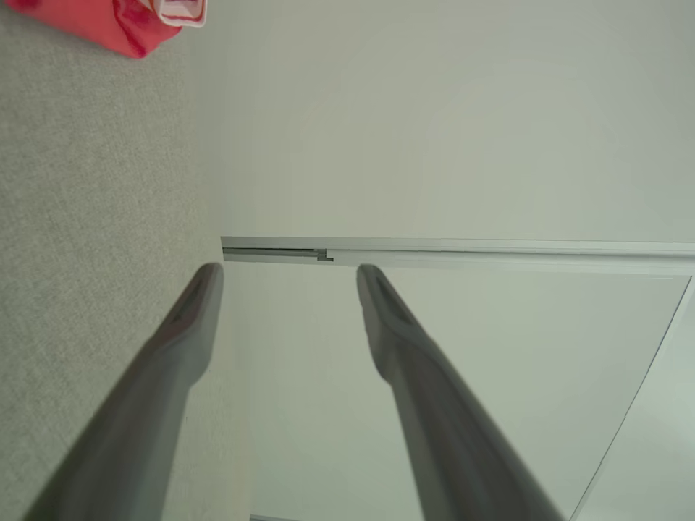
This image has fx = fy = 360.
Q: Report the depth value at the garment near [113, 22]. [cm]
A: 16.1 cm.
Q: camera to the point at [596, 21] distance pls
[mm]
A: 578 mm.
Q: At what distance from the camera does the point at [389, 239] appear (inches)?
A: 29.5 in.
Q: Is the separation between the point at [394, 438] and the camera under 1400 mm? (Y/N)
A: Y.
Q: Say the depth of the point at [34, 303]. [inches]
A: 5.4 in.
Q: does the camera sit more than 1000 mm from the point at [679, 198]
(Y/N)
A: N.
